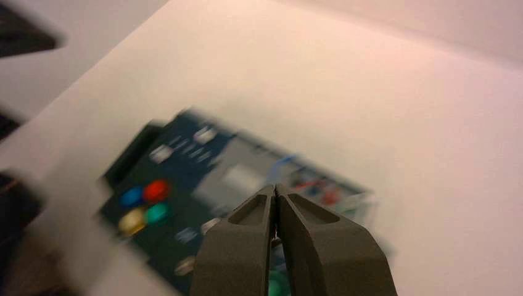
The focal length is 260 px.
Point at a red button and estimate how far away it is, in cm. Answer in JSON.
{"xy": [156, 189], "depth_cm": 35.2}
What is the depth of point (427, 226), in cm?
35.5
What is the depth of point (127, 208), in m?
0.355
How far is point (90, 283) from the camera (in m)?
0.403
